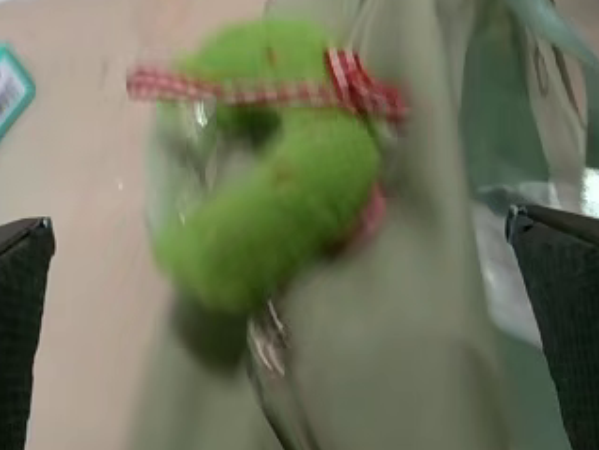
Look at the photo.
The spot at pixel <334, 279> is how far from the camera?
approx. 12.5 cm

Which is nearer to us in this shot, the spot at pixel <550, 328> or the spot at pixel <179, 16>?
the spot at pixel <550, 328>

I need the actual distance from the spot at pixel <334, 279> to the spot at pixel <554, 345>, not the on-screen one.
approx. 3.9 cm

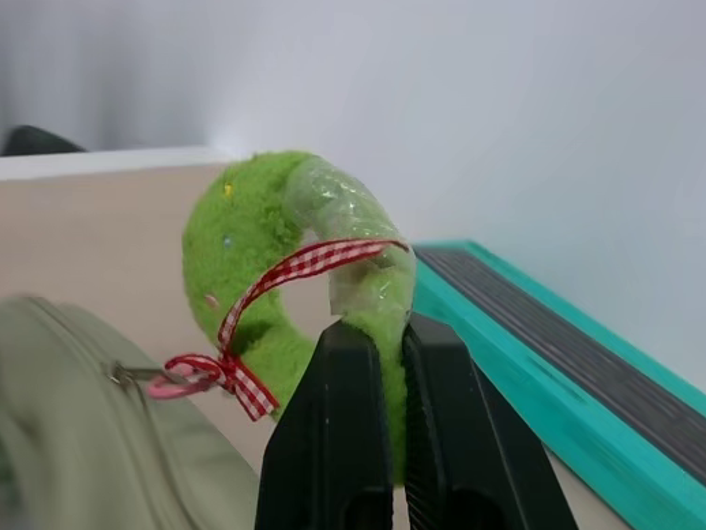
The spot at pixel <405, 413> is how far from the camera?
approx. 7.7 cm

Which is nearer to us in this shot, the spot at pixel <593, 418> or the spot at pixel <391, 322>?
the spot at pixel <391, 322>

I need the actual distance from the spot at pixel <390, 371> to the spot at pixel <405, 413>, not the on-screen one.
approx. 0.6 cm

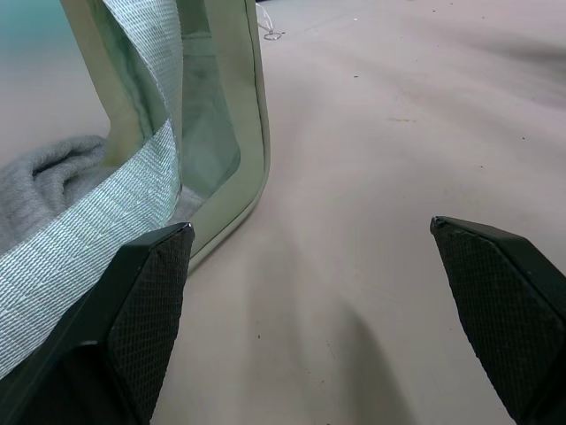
The spot at pixel <349, 398> is how far from the camera?
approx. 11.4 cm

Which is nearer to us in this shot, the spot at pixel <542, 150> or the spot at pixel <169, 342>?
the spot at pixel <169, 342>

I need the actual distance from the spot at pixel <169, 342> to the spot at pixel <419, 403>, not the on-screen one.
approx. 8.1 cm

